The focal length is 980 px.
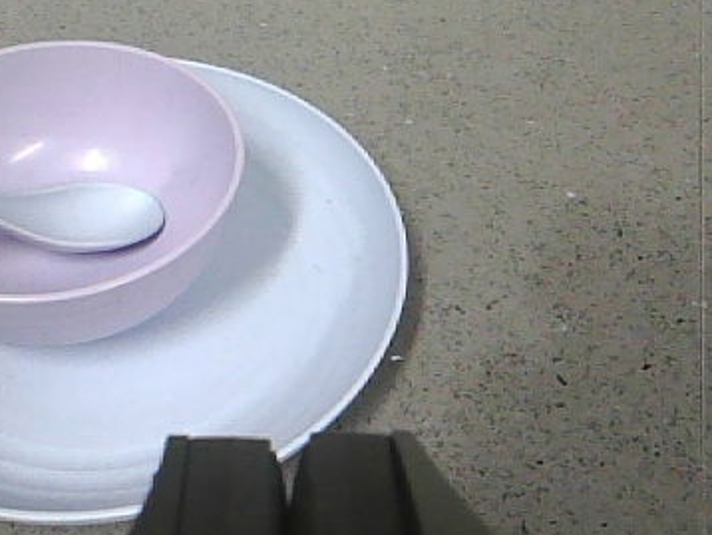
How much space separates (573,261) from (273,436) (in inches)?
6.15

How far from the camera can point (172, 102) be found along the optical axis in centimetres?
37.7

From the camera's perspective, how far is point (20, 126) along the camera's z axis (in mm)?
382

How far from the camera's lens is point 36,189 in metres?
0.387

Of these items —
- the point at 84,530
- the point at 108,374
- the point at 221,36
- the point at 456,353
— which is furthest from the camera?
the point at 221,36

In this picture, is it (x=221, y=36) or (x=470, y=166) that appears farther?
(x=221, y=36)

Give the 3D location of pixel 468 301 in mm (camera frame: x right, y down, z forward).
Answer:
(43, 13, 387)

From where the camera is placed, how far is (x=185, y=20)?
1.638ft

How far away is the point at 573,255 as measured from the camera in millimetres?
409

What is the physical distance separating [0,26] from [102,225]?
0.546 feet

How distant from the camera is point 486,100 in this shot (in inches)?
18.65

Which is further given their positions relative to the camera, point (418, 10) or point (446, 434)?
point (418, 10)

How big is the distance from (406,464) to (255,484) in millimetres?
17

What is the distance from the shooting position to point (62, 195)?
386 mm

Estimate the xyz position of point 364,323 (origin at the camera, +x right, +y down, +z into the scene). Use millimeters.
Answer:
(3, 20, 350)

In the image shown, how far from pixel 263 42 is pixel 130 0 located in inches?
3.09

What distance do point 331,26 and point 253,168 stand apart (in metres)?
0.132

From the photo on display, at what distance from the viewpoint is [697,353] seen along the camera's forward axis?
1.248 ft

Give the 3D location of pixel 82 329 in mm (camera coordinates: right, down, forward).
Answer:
(-87, 20, 309)

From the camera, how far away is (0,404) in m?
0.326

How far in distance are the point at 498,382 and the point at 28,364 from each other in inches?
6.56

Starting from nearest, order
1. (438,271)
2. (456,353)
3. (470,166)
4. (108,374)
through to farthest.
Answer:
(108,374), (456,353), (438,271), (470,166)

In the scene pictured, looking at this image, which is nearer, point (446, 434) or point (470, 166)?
point (446, 434)
